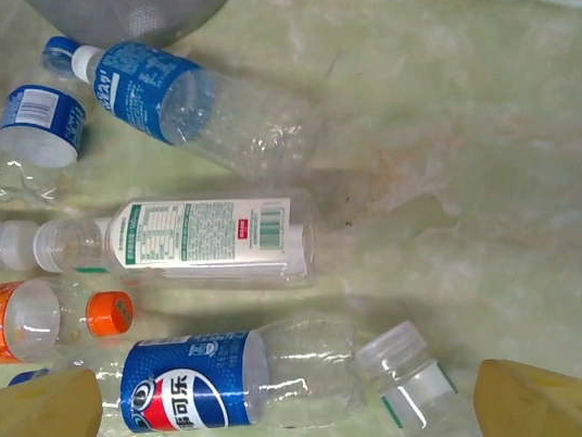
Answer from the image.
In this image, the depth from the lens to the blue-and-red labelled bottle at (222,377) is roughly 23.8 centimetres.
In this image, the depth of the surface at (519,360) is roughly 26.6 centimetres.
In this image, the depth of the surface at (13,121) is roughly 31.1 centimetres.
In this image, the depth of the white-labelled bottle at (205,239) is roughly 25.5 centimetres.
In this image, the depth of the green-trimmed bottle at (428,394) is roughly 22.9 centimetres.
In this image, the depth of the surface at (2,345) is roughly 27.4 centimetres.
